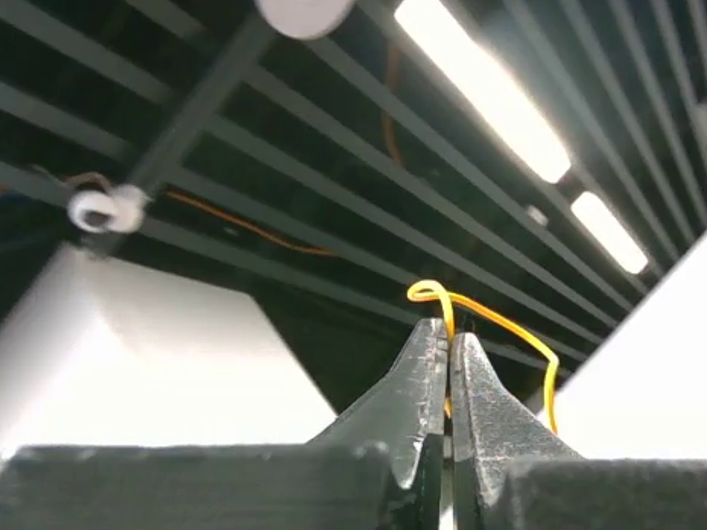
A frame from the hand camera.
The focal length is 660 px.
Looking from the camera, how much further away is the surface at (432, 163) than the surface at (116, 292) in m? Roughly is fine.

0.6 m.

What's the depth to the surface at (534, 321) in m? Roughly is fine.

3.1 m.

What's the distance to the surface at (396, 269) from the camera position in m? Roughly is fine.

2.2 m.

